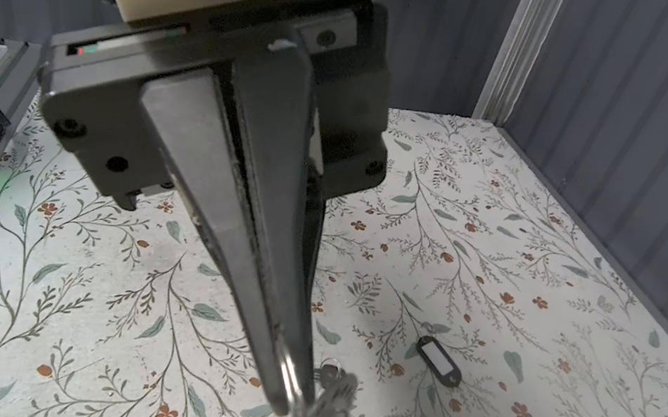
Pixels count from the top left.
1. From the black-rimmed tag at column 438, row 361, how far is pixel column 124, row 177, in inches?
13.4 in
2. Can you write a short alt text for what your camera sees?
A dark robot gripper holds a shiny metal item above a white surface patterned with leafy sprigs, with a key tag lying nearby.
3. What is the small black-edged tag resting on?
A floral-patterned surface
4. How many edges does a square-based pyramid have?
Eight
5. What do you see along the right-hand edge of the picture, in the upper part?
It's a dark grey wall or panel with vertical ridges.
6. Given pixel column 124, row 177 and pixel column 374, row 286, return the one closer to the camera.
Pixel column 124, row 177
